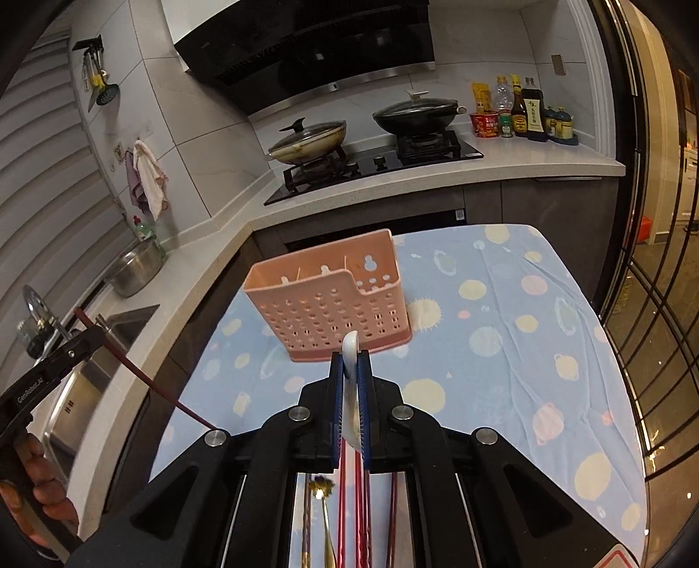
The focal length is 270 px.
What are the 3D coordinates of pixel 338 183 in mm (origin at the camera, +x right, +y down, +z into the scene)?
(-40, -350, 810)

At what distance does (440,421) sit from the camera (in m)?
0.26

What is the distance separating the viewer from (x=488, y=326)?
33.6cm

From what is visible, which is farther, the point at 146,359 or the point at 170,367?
the point at 170,367

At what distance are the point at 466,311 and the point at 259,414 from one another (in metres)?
0.33

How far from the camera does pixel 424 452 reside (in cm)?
6.2

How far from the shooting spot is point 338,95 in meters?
0.98

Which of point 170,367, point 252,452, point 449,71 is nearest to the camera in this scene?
point 252,452

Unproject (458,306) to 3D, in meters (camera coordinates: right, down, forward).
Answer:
(0.158, 0.018, 0.381)

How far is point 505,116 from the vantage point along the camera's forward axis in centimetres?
79.7

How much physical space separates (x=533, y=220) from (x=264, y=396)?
2.830ft

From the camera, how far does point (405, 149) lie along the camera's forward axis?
0.88 m

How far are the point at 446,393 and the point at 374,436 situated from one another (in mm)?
251

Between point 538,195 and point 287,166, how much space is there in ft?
3.70

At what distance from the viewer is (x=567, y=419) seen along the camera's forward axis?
0.668ft

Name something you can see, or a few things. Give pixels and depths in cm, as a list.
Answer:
- gold spoon [322,494]: 22.9 cm
- white ceramic spoon [351,393]: 11.8 cm
- blue spotted cloth [503,332]: 32.1 cm
- holder [328,302]: 30.8 cm

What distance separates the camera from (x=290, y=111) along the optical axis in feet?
3.44

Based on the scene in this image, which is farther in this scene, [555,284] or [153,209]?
[153,209]
